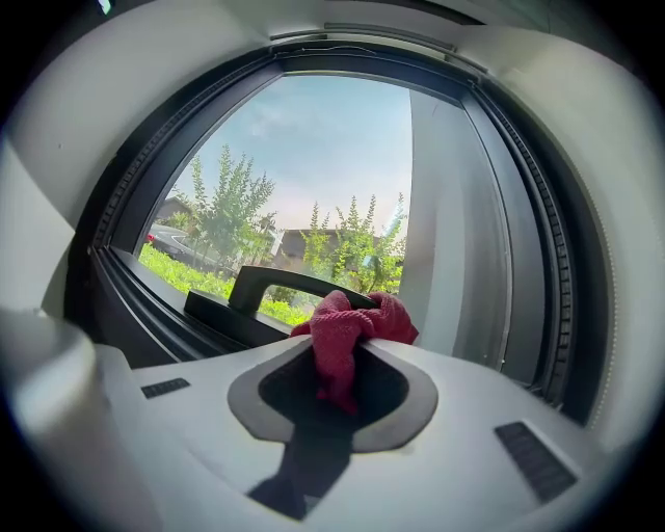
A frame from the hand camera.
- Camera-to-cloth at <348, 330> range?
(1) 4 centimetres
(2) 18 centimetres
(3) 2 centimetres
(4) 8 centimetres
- 4
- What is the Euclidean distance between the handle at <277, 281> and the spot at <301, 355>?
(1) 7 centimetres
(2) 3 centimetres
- 1
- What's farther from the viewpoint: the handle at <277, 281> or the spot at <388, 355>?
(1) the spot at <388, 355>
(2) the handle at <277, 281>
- 2
